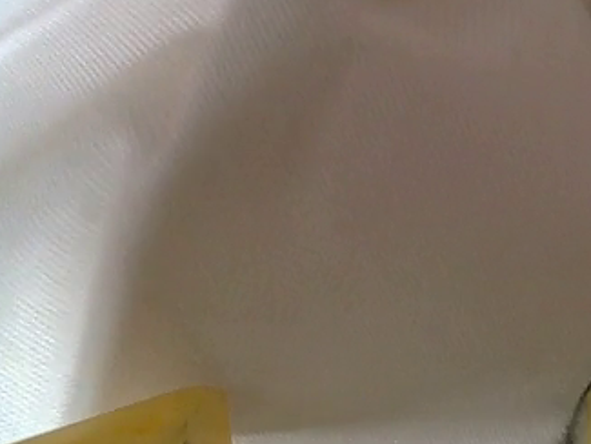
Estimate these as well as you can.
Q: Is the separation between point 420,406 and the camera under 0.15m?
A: Yes
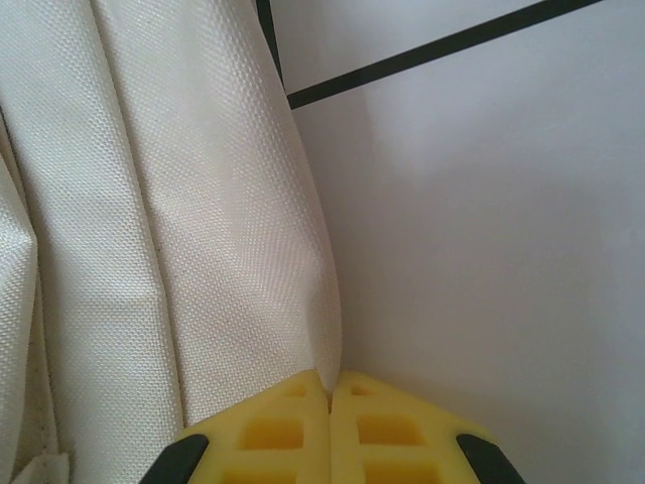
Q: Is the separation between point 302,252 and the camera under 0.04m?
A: No
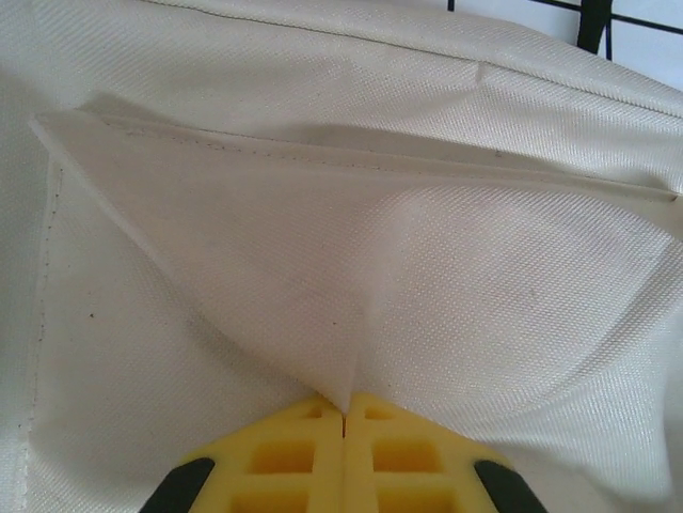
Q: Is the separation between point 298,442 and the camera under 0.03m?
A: No
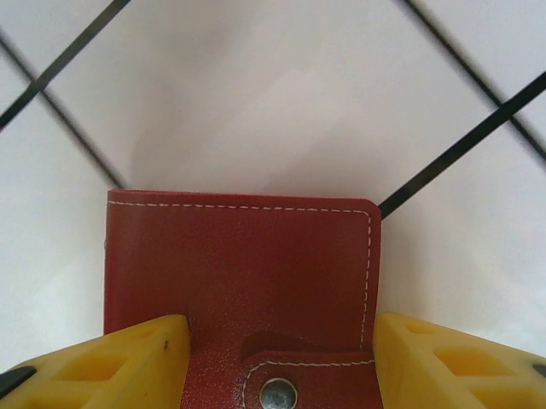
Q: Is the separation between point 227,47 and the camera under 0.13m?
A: Yes
